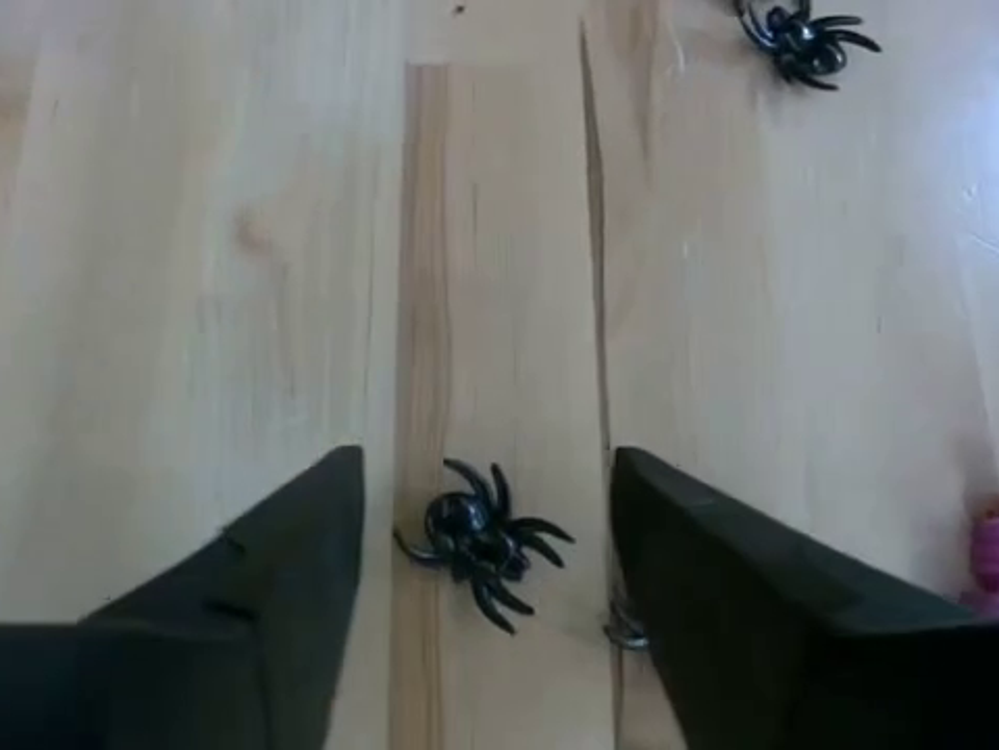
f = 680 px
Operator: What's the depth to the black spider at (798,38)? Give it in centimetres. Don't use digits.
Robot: seventeen centimetres
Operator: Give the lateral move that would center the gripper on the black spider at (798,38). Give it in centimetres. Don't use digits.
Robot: right eight centimetres
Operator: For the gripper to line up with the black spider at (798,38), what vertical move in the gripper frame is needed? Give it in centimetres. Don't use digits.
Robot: up seven centimetres
